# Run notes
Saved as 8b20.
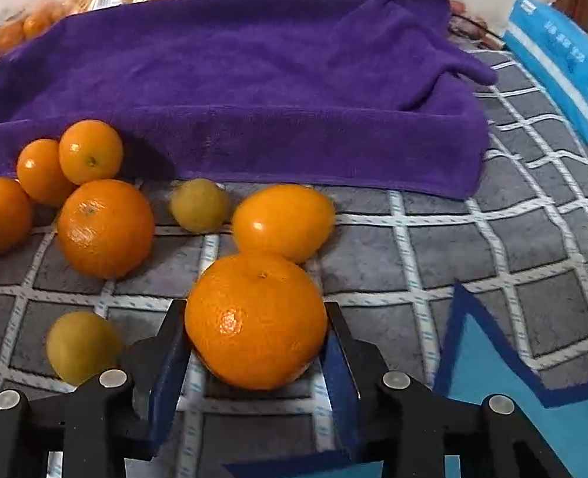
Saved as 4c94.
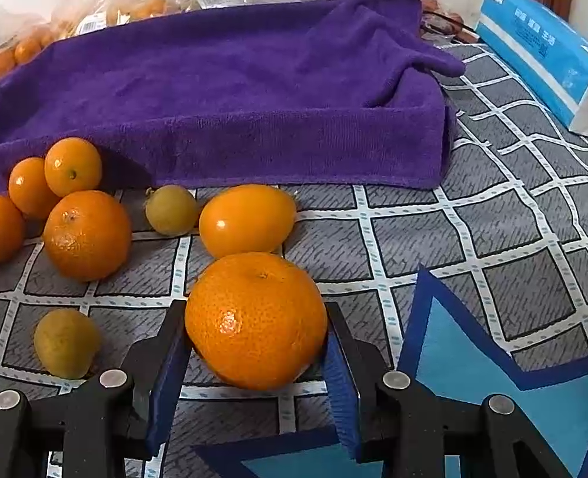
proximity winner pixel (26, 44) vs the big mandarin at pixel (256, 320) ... big mandarin at pixel (256, 320)
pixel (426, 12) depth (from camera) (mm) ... 304
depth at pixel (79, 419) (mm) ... 56
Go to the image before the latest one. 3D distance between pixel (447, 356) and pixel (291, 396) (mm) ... 59
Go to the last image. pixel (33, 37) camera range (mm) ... 343
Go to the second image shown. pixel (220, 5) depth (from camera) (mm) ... 312
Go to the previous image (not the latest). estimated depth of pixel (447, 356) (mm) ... 121
